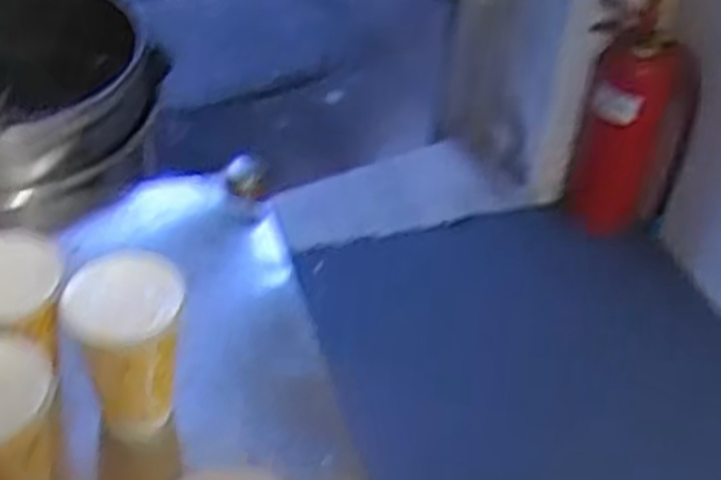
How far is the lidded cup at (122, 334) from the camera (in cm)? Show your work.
Edge pixels: (139, 251), (117, 438)
Real size: about 12.7 cm
Size in pixels = sqrt((139 - 117)^2 + (438 - 251)^2) = 188 px
Focal length: about 990 px
Depth = focal length * real size / size in pixels = 990 * 12.7 / 188 = 66.9 cm
